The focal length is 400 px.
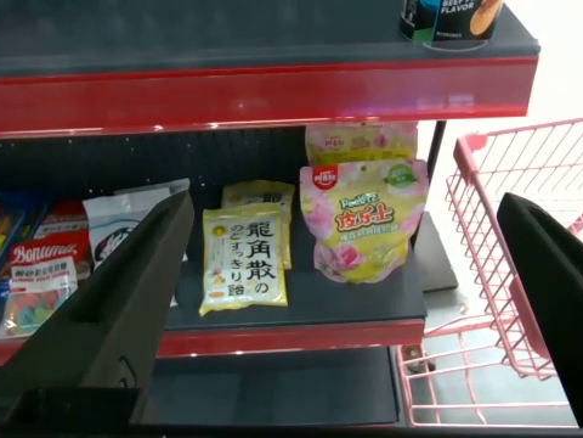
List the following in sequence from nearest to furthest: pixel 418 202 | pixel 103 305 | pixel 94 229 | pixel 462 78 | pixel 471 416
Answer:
pixel 103 305 < pixel 462 78 < pixel 418 202 < pixel 94 229 < pixel 471 416

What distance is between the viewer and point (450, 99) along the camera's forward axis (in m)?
0.274

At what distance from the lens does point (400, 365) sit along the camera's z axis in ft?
3.125

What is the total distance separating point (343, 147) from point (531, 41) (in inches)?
13.49

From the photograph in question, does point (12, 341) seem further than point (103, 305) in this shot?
Yes

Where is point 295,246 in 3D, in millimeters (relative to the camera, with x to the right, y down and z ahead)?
(7, 48, 689)

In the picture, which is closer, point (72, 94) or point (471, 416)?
point (72, 94)

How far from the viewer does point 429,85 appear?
27.0 centimetres

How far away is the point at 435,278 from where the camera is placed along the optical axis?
1.203m

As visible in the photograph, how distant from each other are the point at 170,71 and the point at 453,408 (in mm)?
1013

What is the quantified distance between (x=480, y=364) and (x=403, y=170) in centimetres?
74.0

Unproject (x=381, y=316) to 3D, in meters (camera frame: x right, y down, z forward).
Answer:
(0.138, 0.150, 0.603)

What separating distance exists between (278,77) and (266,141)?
0.442 metres

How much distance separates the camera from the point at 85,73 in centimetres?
26.9

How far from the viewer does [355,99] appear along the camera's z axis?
273 millimetres

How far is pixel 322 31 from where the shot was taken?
287mm

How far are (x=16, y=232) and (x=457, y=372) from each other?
3.418ft

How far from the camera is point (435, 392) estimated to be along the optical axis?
99.9 centimetres

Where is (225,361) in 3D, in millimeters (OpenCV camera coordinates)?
(-158, 342, 957)

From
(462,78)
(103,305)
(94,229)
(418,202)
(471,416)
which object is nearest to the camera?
(103,305)

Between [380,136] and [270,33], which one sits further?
[380,136]

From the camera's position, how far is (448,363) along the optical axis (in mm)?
1046

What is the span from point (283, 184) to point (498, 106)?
0.488 m
